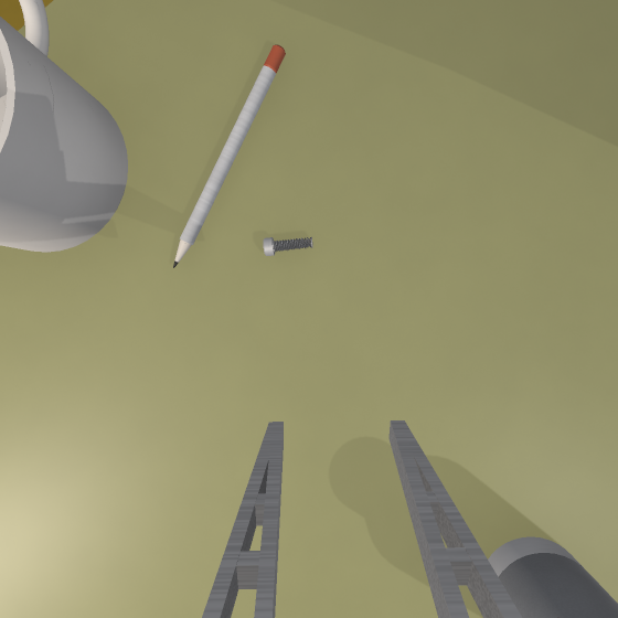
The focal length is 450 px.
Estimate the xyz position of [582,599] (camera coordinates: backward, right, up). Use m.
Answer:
(-0.180, 0.110, -0.117)

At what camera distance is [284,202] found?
0.24 metres

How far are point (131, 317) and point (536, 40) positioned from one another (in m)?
0.25

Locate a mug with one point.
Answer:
(52, 147)

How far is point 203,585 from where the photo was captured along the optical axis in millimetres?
240

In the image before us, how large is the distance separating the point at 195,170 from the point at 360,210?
0.294 feet

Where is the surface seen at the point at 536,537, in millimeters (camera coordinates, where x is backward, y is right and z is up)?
(-229, 116, -117)

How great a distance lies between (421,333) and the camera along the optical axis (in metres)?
0.23

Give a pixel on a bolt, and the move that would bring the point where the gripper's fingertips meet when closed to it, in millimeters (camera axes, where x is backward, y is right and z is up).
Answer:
(285, 245), offset (-99, -20, 67)

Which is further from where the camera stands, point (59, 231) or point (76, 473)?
point (76, 473)

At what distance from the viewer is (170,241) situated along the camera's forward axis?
24.0 cm

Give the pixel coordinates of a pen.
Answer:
[230, 150]

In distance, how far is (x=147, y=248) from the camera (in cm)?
24.1

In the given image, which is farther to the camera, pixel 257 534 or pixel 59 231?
pixel 257 534

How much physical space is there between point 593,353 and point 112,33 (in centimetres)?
30.2

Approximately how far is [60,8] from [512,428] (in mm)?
327

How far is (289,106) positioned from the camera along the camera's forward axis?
236 millimetres

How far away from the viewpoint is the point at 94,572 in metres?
0.24

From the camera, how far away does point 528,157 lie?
0.23m
